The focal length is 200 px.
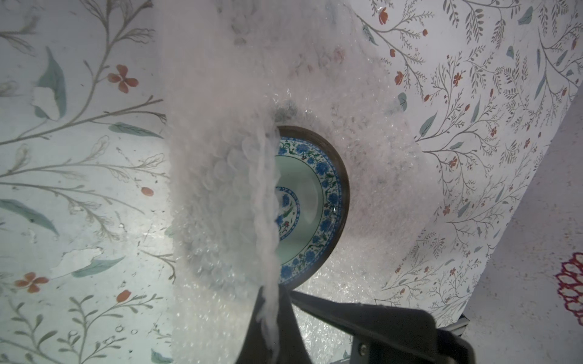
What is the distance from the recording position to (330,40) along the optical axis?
0.16 metres

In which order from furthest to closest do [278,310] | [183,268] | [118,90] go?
1. [183,268]
2. [118,90]
3. [278,310]

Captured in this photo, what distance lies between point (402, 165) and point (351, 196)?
7.8cm

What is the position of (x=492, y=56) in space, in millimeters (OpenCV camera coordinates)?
(251, -137, 242)

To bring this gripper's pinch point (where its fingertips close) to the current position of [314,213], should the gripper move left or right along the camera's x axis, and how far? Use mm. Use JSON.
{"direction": "right", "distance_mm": 31}

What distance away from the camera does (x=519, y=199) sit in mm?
418

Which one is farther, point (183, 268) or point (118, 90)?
point (183, 268)

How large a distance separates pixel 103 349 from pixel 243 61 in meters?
0.24

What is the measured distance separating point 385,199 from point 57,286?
30.2cm

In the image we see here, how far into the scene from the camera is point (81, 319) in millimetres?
151

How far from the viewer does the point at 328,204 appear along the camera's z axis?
0.661 ft

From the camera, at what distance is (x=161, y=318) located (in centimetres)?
17.4

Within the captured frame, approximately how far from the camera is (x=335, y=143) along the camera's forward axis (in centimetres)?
19.1

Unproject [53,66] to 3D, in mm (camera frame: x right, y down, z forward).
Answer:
(-122, -57, 109)

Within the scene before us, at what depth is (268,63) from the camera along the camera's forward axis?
152mm

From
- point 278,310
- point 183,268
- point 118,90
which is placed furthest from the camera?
point 183,268

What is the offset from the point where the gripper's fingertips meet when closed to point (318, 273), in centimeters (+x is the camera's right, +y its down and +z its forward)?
(4.1, 4.9, 13.5)

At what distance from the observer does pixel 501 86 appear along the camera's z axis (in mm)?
268

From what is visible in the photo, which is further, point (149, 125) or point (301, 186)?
point (301, 186)

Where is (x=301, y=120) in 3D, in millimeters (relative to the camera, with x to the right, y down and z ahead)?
(17, -47, 172)

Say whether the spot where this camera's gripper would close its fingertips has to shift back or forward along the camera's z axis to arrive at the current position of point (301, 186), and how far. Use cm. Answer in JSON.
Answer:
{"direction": "forward", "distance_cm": 9.2}

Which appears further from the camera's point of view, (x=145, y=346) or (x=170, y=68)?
(x=145, y=346)

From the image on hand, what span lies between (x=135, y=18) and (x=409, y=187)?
0.987 ft

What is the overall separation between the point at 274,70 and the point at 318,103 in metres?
0.04

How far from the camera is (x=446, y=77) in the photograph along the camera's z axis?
224 millimetres

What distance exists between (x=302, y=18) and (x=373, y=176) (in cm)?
15.7

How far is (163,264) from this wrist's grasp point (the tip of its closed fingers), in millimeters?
116
